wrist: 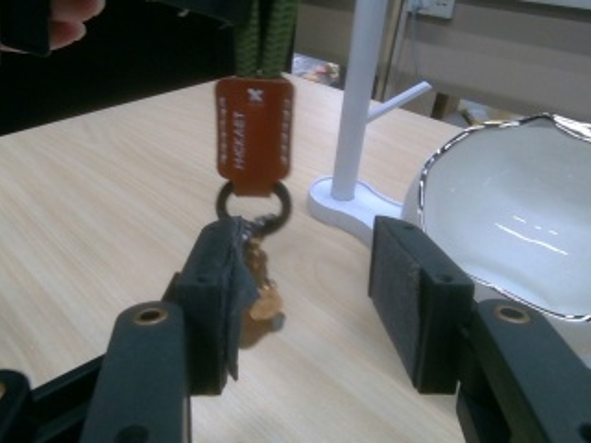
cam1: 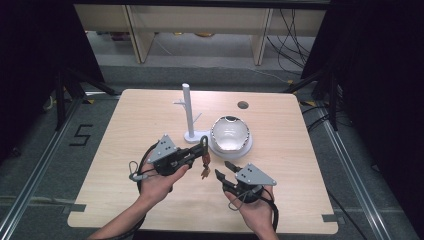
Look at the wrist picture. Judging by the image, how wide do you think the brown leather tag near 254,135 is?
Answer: about 24 millimeters
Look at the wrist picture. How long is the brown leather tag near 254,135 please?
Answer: about 37 millimeters
